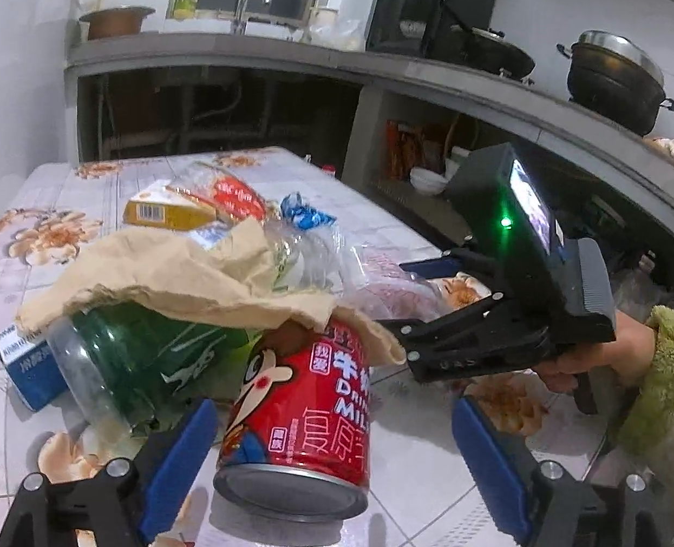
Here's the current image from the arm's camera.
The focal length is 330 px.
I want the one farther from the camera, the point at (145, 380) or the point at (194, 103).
point at (194, 103)
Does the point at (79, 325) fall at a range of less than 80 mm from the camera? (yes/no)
no
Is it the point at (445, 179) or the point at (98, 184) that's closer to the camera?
point at (98, 184)
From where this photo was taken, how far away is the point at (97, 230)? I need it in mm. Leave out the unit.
308
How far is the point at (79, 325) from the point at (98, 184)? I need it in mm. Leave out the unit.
436
